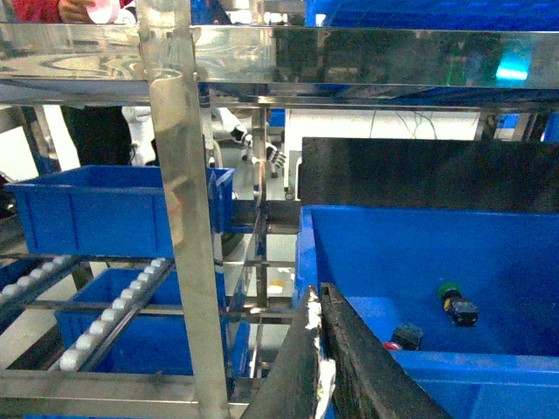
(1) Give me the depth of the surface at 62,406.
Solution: Roughly 0.433 meters.
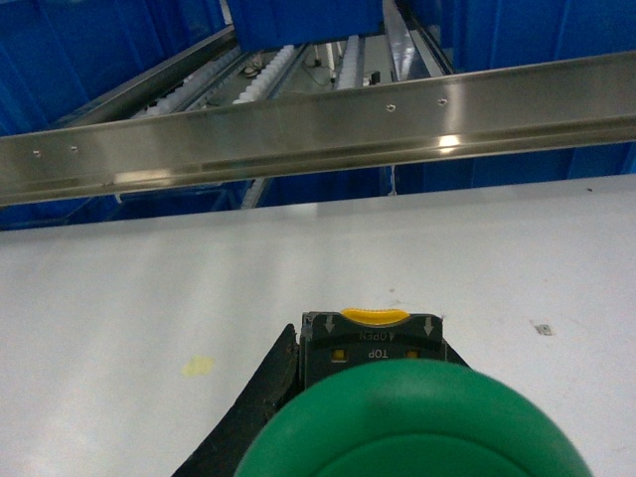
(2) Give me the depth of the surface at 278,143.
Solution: Roughly 0.490 meters.
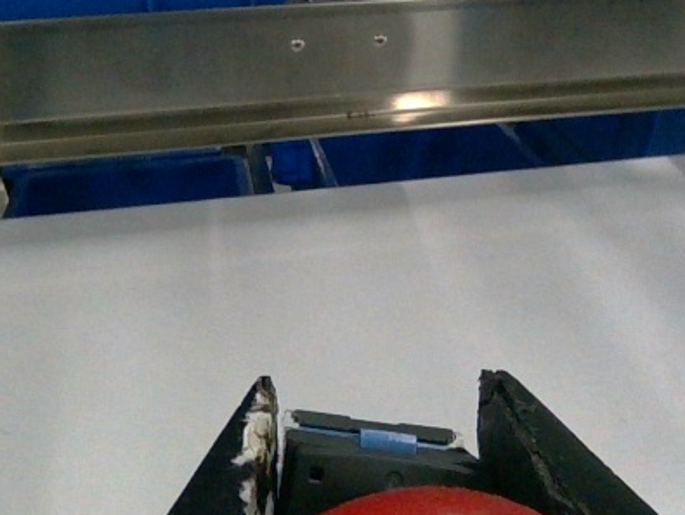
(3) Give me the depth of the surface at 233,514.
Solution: Roughly 0.070 meters.
